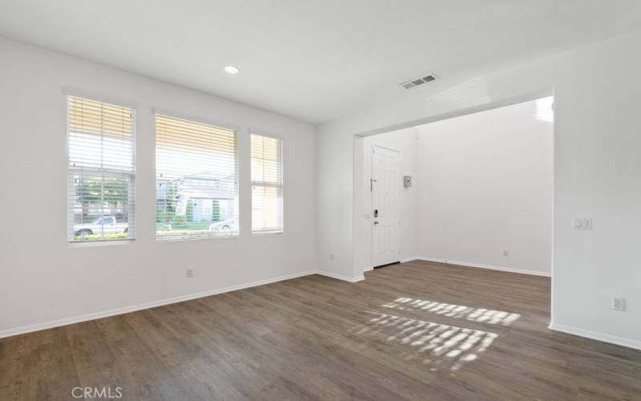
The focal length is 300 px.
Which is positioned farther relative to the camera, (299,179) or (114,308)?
(299,179)

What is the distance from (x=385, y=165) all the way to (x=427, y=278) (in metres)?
2.48

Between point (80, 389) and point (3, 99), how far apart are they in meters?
2.81

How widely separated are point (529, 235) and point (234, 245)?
547cm

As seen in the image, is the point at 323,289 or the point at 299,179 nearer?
the point at 323,289

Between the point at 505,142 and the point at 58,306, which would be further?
the point at 505,142

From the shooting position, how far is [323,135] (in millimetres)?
5707

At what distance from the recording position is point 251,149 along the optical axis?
4.85 metres

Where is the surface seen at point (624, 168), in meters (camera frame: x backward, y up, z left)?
(-2.74, 0.29, -2.82)

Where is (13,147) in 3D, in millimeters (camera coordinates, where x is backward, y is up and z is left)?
(-2914, 516, 3023)

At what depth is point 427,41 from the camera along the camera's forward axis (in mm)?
2869

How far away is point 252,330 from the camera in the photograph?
305cm

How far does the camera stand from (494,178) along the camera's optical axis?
6168 millimetres

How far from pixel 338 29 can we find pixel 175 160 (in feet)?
8.81

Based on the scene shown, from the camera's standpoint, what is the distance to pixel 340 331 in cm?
302

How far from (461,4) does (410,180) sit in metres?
4.96

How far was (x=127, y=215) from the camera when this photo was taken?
11.8 feet

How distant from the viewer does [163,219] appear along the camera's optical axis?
3881 mm

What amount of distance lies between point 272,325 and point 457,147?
18.6ft

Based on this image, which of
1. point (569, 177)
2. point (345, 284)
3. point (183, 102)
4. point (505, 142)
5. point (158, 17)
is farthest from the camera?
point (505, 142)

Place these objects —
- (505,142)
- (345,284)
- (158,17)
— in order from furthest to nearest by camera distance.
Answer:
(505,142) > (345,284) > (158,17)

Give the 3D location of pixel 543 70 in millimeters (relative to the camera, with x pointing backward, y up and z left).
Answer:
(-3156, 1379, -2378)

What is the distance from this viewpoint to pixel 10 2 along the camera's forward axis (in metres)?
2.38
